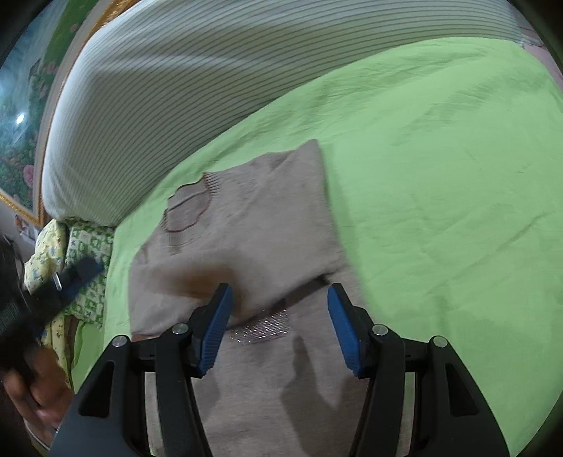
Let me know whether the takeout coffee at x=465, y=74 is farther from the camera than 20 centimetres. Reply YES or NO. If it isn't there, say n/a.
n/a
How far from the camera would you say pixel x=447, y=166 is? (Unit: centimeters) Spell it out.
Fifteen centimetres
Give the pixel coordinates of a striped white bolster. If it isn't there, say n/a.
x=218, y=77
